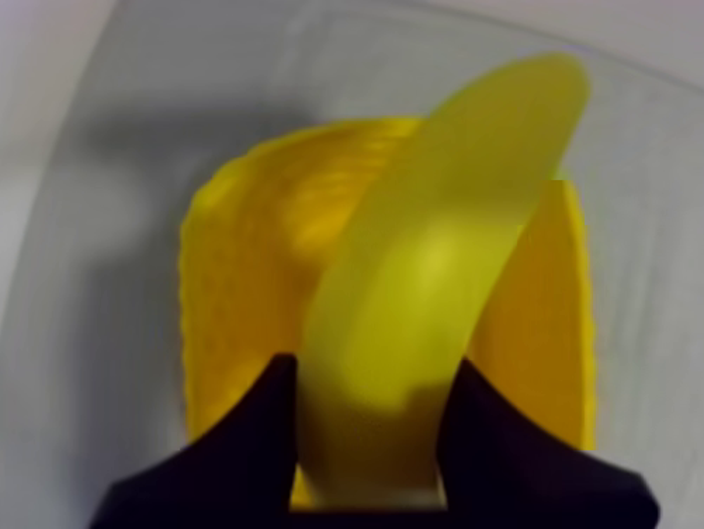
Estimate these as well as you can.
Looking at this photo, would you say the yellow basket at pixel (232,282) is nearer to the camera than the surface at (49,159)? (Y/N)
Y
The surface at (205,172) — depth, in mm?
369 millimetres
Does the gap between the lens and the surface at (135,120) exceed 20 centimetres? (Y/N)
Y
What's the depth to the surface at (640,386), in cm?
33.6 centimetres
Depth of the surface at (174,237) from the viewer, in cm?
36.5 centimetres
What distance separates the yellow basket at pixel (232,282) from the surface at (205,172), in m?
0.126 metres
